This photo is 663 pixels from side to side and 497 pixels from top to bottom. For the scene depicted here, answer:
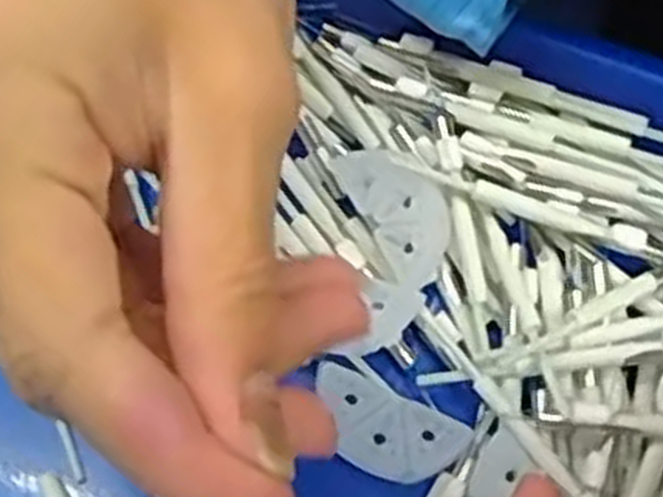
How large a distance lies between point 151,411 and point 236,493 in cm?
1.9

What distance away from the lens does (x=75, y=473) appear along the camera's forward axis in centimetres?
24.8

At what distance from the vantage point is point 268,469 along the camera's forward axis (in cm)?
17.0

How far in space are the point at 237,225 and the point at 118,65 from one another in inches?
1.27

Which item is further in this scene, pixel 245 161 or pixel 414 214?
pixel 414 214

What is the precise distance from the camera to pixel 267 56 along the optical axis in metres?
0.184

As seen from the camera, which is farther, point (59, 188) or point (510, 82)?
point (510, 82)

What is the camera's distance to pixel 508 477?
243 mm

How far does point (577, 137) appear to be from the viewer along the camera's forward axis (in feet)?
0.889

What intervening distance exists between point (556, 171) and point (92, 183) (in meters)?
0.141

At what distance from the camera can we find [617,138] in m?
0.269

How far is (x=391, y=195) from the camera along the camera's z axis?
10.52 inches

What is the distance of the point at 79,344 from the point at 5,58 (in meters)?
0.045

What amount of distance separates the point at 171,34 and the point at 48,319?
5.3 cm

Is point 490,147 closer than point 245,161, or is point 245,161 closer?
point 245,161

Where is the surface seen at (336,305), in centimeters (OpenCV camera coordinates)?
(0.1, 1.1, 20.4)

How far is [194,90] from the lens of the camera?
17.7 cm

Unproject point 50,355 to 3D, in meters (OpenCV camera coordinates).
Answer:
(-0.043, 0.016, 0.159)

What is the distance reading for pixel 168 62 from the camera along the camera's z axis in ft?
0.578

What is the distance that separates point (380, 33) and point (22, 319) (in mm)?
152

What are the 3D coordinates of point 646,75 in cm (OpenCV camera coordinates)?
(7.9, -4.4, 27.5)
